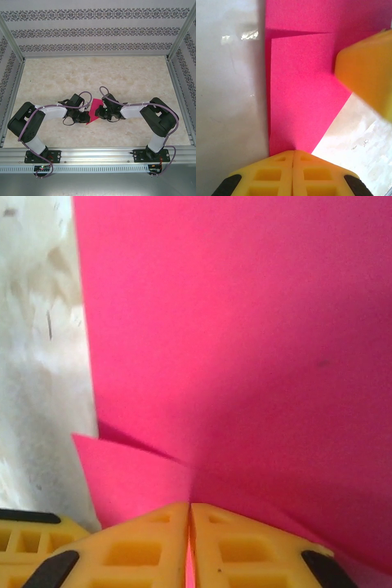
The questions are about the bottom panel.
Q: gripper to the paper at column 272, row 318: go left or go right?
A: To center on the paper at column 272, row 318, the arm must translate right.
